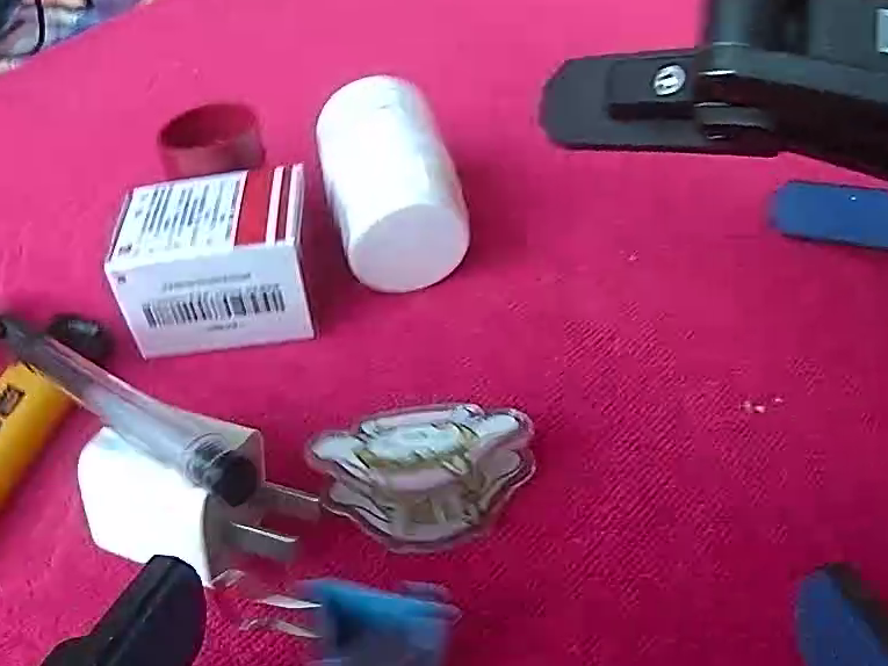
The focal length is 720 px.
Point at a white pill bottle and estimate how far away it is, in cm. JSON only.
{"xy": [394, 185], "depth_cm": 17.0}
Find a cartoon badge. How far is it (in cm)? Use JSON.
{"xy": [423, 469], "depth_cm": 13.1}
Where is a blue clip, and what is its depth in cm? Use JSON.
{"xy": [382, 643], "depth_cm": 11.2}
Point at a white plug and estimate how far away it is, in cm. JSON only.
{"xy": [161, 504], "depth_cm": 11.5}
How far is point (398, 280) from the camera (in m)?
0.184
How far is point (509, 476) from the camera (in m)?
0.145
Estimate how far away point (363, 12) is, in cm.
32.4
